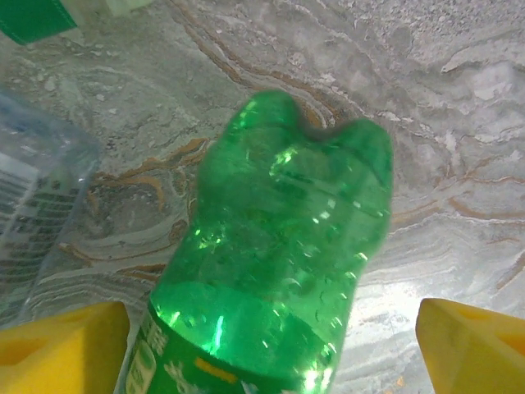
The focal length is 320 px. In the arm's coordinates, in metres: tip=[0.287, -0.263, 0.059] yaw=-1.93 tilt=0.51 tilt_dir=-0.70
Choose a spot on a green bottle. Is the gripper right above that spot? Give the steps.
Green bottle: at (279, 246)
Going straight down, the gripper lands at: (271, 318)
Gap right in the image ≈ 0.001 m
Gap up in the image ≈ 0.022 m
Image right, in the arm's axes = (cos(yaw), sin(yaw)) = (cos(-1.93), sin(-1.93)) = (-0.352, -0.936)
Image up, in the arm's axes = (-sin(yaw), cos(yaw)) = (0.936, -0.352)
Move = gap right * image right + gap up * image up = 0.001 * (-0.352, -0.936) + 0.022 * (0.936, -0.352) = (0.020, -0.009) m
Goal = tip + move = (0.287, -0.263) + (0.020, -0.009) = (0.307, -0.272) m
Length of the move = sqrt(0.020^2 + (-0.009)^2) = 0.022 m
Lined up (within 0.02 m)? 0.022 >= 0.02, so no
